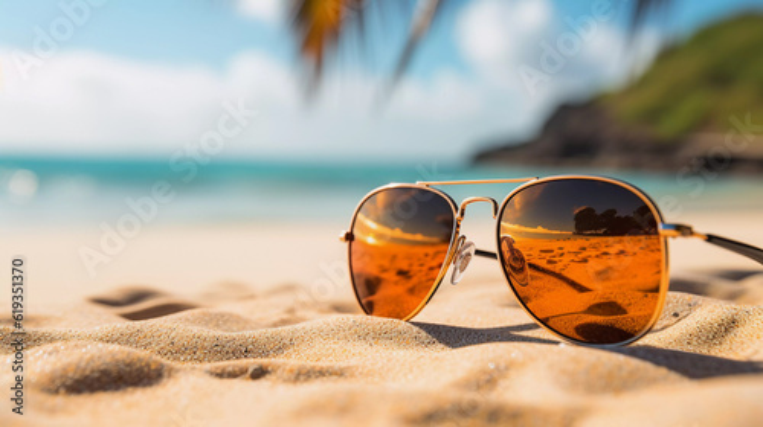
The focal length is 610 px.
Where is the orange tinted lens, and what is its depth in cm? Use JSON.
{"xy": [583, 258], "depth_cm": 19.7}
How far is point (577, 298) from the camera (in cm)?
19.9
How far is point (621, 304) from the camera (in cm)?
19.0
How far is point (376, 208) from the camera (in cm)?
25.2
